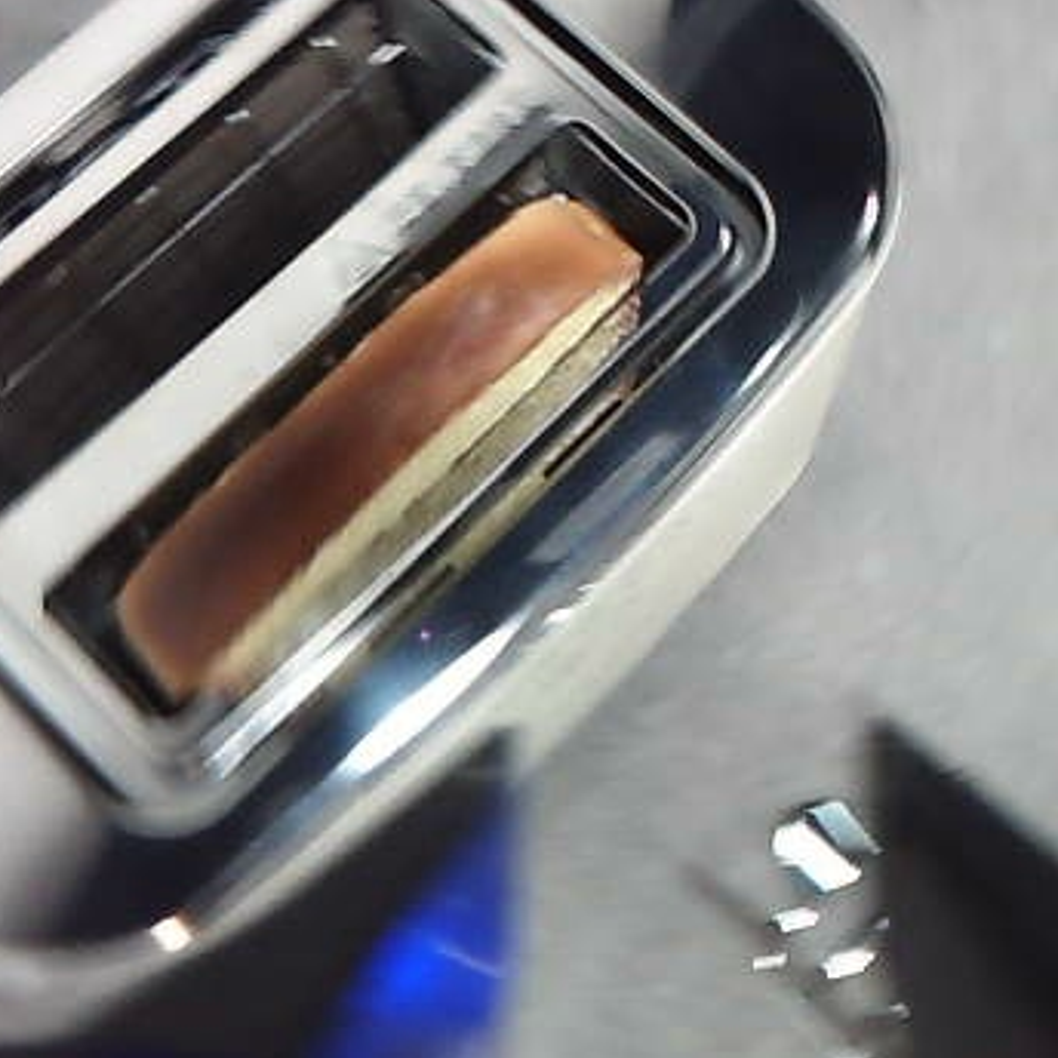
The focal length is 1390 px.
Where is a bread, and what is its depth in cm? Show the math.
Location: (472, 361)
Endpoints: (152, 668), (611, 228)
Apparent size = sqrt((611 - 152)^2 + (668 - 228)^2) = 636 px
Actual size ≈ 11.9 cm
Depth = focal length * actual size / apparent size = 1390 * 11.9 / 636 = 26.0 cm
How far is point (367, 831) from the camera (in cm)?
10.7
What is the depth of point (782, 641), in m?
0.442
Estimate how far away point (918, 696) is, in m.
0.439
